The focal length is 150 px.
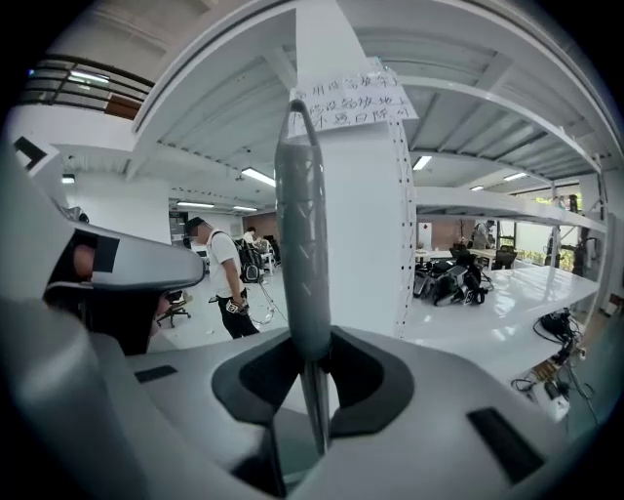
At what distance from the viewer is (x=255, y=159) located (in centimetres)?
242.3

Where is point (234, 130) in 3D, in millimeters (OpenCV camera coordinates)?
(-1116, -1670, 1504)

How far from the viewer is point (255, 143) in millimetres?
1910

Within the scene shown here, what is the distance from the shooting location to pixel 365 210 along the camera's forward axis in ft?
0.960

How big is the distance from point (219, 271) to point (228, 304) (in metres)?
0.263

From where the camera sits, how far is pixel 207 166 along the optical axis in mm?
2040

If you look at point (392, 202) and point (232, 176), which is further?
point (232, 176)

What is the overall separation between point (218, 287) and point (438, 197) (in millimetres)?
1414

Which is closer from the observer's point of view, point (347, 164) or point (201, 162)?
point (347, 164)

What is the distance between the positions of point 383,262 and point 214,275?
1231mm

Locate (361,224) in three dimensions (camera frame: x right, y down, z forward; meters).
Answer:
(0.094, -0.061, 0.300)

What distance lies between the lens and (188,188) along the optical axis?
2.942 metres

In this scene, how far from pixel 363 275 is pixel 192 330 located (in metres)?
2.743

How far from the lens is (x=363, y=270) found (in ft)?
1.031

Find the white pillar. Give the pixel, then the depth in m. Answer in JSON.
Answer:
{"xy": [363, 225], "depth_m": 0.299}

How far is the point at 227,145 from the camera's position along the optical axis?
1.805 m

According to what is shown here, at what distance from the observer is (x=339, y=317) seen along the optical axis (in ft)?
1.136

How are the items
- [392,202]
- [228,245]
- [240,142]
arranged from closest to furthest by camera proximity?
[392,202] → [228,245] → [240,142]
